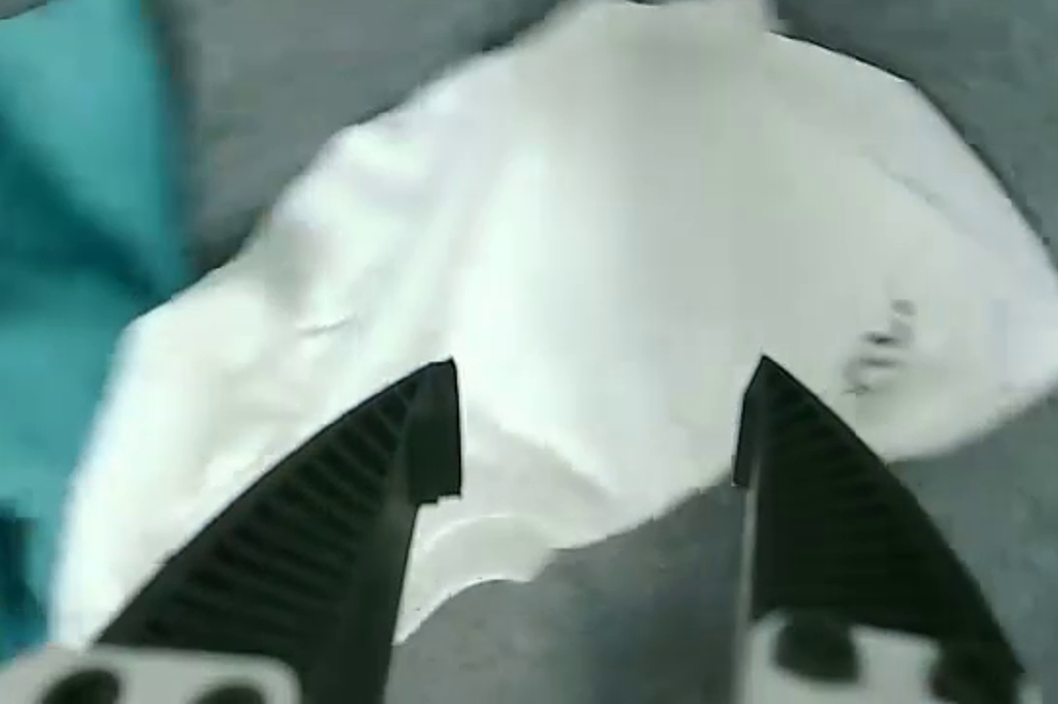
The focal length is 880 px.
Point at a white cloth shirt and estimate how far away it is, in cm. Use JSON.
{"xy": [640, 199], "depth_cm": 24.1}
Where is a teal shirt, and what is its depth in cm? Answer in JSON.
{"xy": [35, 168], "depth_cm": 25.1}
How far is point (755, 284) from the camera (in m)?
0.244
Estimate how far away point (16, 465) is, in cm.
21.1
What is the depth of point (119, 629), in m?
0.080
